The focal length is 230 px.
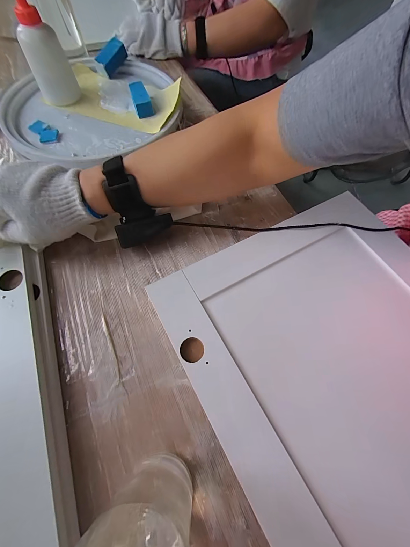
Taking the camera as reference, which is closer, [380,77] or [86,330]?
[380,77]

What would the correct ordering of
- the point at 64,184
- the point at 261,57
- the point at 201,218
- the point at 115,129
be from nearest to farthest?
the point at 64,184 < the point at 201,218 < the point at 115,129 < the point at 261,57

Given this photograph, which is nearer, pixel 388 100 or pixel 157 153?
pixel 388 100

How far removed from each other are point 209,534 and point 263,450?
0.258 feet

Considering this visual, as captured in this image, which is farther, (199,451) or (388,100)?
(199,451)

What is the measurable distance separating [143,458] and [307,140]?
1.059 feet

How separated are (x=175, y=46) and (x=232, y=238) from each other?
50.0 cm

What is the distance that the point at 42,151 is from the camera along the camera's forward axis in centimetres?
34.5

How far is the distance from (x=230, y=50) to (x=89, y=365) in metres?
0.69

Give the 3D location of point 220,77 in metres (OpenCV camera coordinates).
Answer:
(0.044, -0.558, 0.658)

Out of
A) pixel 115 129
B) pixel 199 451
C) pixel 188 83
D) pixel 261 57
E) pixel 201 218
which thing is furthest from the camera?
pixel 261 57

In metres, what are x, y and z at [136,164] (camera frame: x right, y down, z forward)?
(-0.073, -0.116, 0.247)

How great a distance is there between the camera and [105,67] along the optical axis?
1.422 feet

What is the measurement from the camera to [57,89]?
0.39 m

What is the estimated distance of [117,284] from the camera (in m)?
0.29

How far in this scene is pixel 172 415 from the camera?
0.23 m

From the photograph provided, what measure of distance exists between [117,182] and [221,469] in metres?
0.30

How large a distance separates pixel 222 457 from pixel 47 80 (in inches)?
23.12

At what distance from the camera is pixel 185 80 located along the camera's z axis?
483 mm

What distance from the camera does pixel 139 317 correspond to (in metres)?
0.28

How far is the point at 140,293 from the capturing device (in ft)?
0.95

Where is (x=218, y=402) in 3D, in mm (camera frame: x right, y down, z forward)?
(13, 126, 226)

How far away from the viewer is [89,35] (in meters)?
0.85
